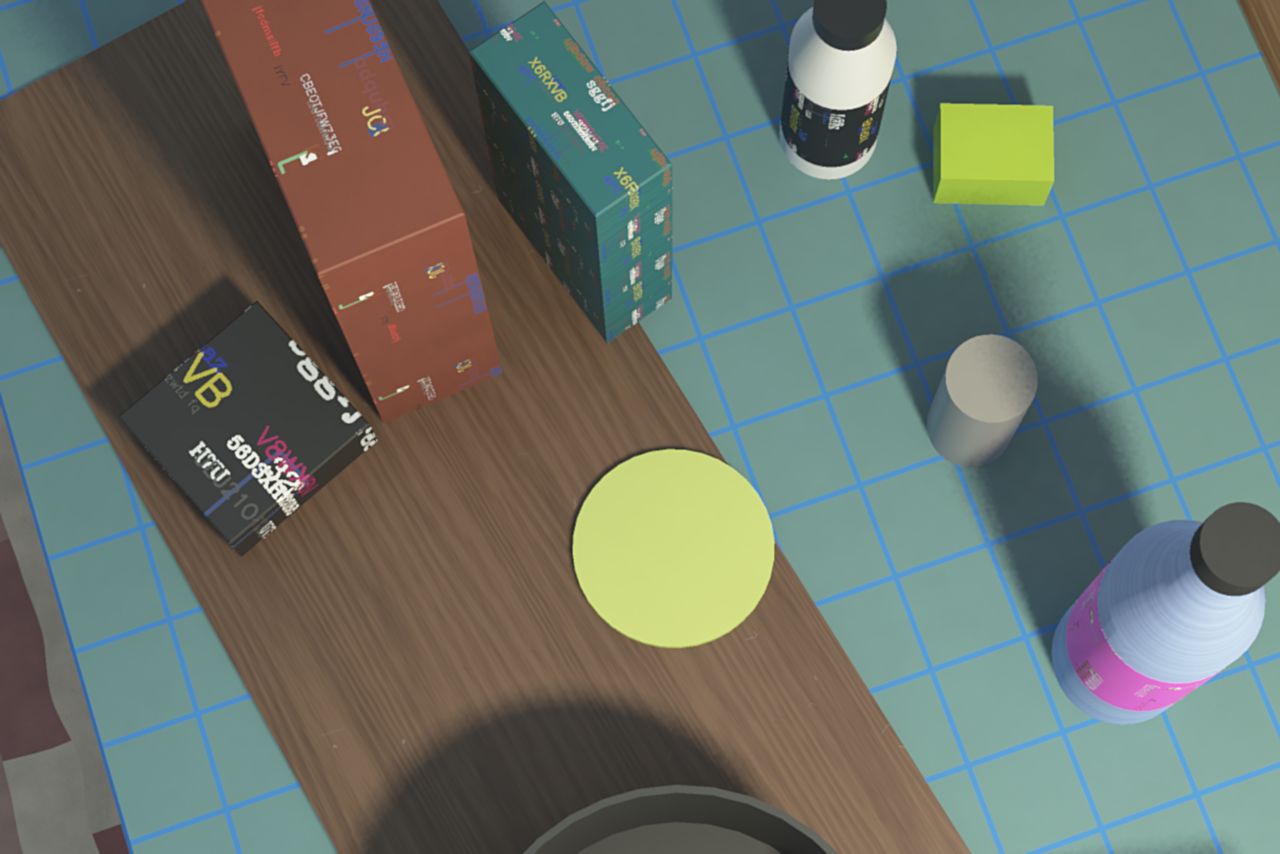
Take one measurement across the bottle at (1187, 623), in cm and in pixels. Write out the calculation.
Real size ≈ 5.8 cm
Edge pixels: (1118, 554), (1228, 664)
Size in the image = √((1228 - 1118)² + (664 - 554)²) = 156 px
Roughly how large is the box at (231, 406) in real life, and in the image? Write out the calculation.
Real size ≈ 8.1 cm
Edge pixels: (189, 357), (309, 497)
Size in the image = √((309 - 189)² + (497 - 357)²) = 184 px
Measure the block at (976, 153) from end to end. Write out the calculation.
Real size ≈ 5.4 cm
Edge pixels: (933, 153), (1053, 155)
Size in the image = √((1053 - 933)² + (155 - 153)²) = 120 px
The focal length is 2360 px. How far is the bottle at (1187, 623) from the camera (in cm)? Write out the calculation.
Distance from the camera = focal length · real size / size in the image = 2360 · 5.8 / 156 = 87.7 cm
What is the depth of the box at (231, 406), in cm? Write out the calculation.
Distance from the camera = focal length · real size / size in the image = 2360 · 8.1 / 184 = 103.9 cm
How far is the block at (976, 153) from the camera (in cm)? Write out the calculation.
Distance from the camera = focal length · real size / size in the image = 2360 · 5.4 / 120 = 106.2 cm
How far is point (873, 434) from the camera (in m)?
1.063
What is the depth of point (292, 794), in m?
1.024
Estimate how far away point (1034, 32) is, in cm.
111.3
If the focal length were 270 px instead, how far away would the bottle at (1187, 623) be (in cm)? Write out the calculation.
Distance from the camera = focal length · real size / size in the image = 270 · 5.8 / 156 = 10.0 cm
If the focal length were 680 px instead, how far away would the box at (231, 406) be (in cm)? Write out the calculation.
Distance from the camera = focal length · real size / size in the image = 680 · 8.1 / 184 = 29.9 cm
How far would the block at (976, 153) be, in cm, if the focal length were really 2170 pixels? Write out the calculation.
Distance from the camera = focal length · real size / size in the image = 2170 · 5.4 / 120 = 97.7 cm
